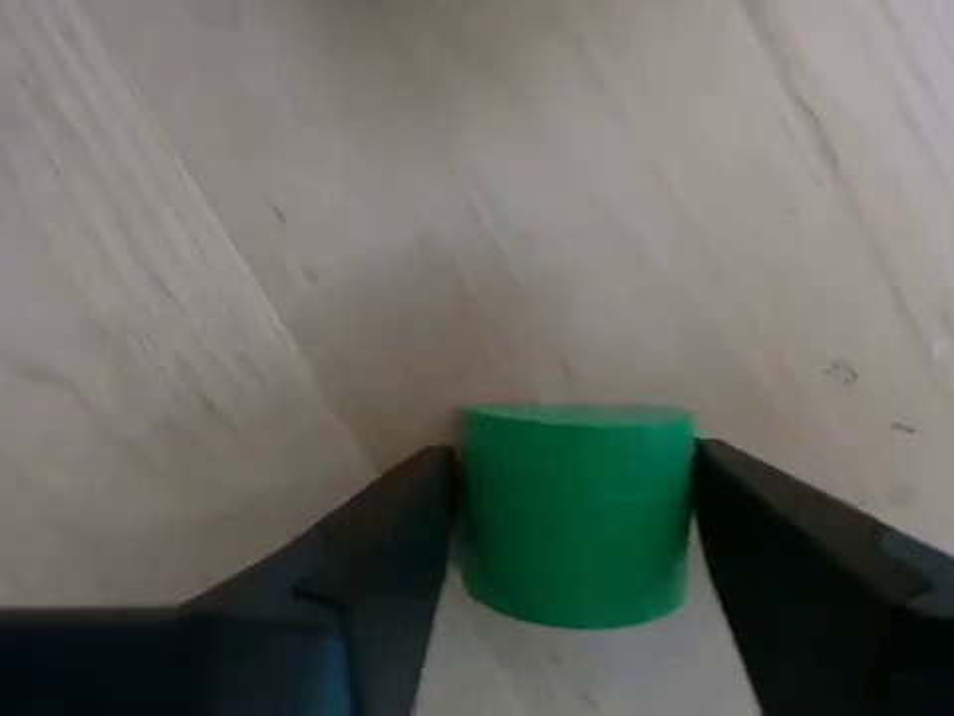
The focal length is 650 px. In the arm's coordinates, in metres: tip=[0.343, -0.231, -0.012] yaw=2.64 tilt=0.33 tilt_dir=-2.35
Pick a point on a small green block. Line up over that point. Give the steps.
Small green block: pixel (573, 506)
Going straight down, the gripper lands at: (573, 472)
Offset right in the image ≈ -0.004 m
Offset up in the image ≈ 0.000 m
Image right, in the arm's axes = (cos(yaw), sin(yaw)) = (cos(2.64), sin(2.64)) = (-0.877, 0.481)
Image up, in the arm's axes = (-sin(yaw), cos(yaw)) = (-0.481, -0.877)
Move = offset right × image right + offset up × image up = -0.004 × (-0.877, 0.481) + 0.000 × (-0.481, -0.877) = (0.004, -0.002) m
Target = tip + move = (0.343, -0.231) + (0.004, -0.002) = (0.347, -0.233) m
Length of the move = √(0.004² + (-0.002)²) = 0.004 m
Lined up before the move (within 0.02 m)? 0.004 < 0.02, so yes
